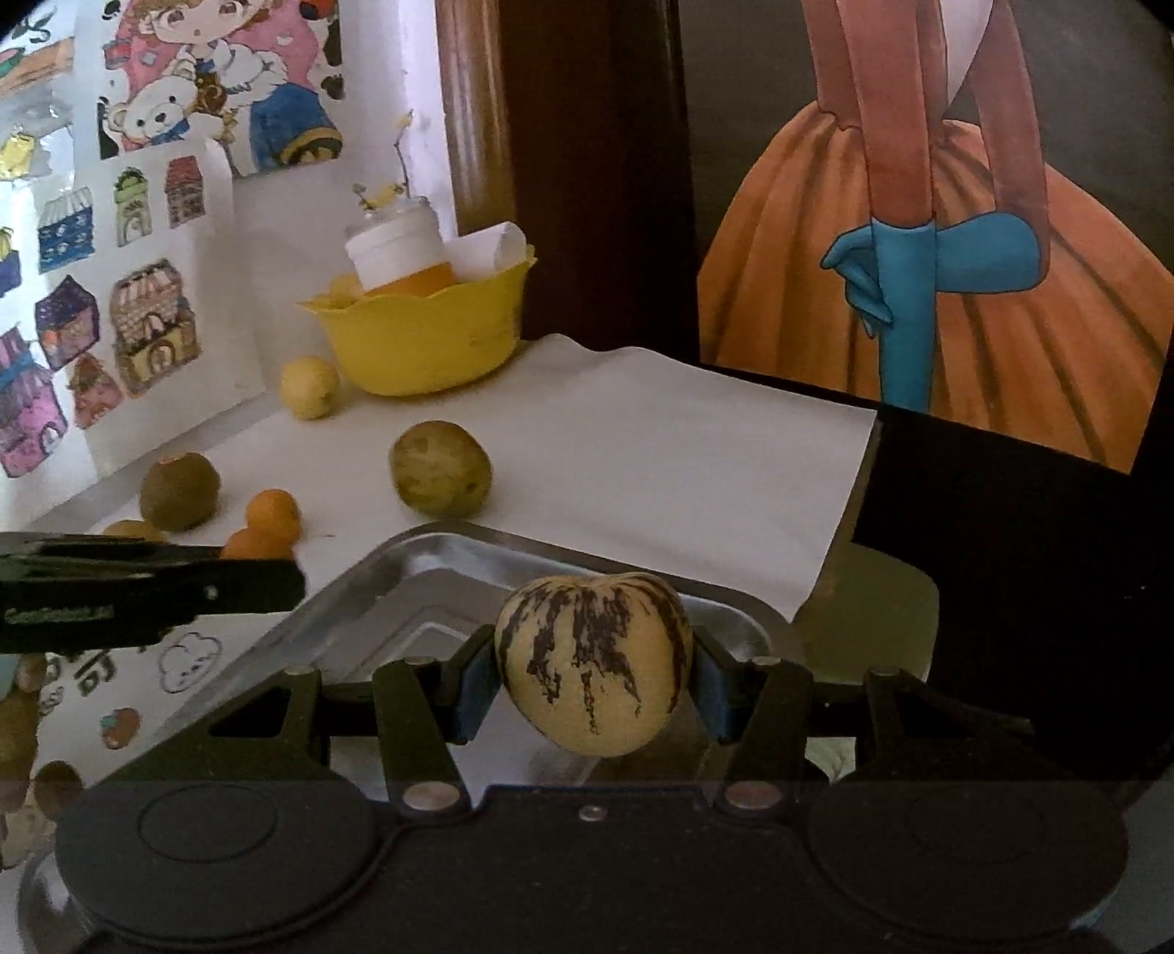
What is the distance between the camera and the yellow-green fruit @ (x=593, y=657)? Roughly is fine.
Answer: 11 cm.
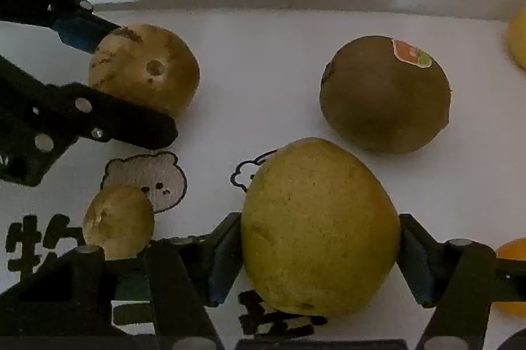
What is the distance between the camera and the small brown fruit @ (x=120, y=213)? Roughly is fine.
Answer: 14 cm.
